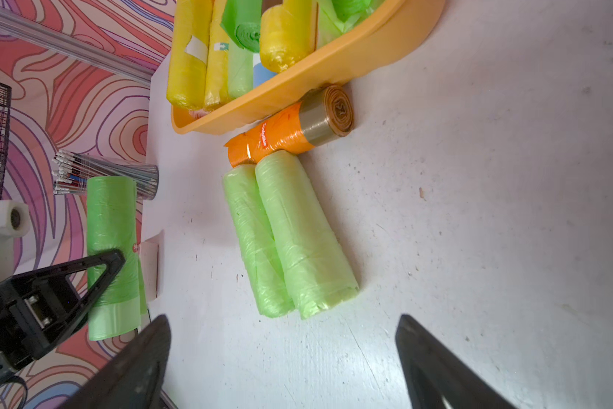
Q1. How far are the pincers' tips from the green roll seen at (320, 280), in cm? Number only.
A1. 9.9

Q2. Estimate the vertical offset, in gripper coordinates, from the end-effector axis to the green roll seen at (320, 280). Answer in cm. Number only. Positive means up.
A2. -5.6

